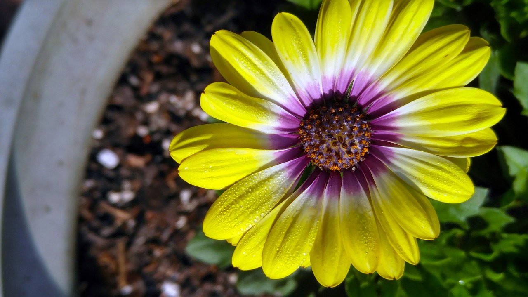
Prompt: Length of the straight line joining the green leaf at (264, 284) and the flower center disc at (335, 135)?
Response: approx 4.7 cm

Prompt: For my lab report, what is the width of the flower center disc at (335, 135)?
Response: Something like 1.3 cm.

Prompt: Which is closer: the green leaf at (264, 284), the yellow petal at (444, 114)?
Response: The yellow petal, by the look of it.

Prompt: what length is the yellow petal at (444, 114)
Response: Best guess, 2.2 cm.

